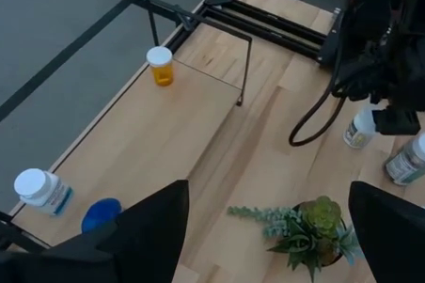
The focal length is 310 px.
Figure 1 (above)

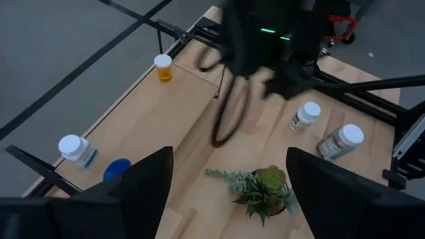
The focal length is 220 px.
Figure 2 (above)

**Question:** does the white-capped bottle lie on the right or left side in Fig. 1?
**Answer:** left

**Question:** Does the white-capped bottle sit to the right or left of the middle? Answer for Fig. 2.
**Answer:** left

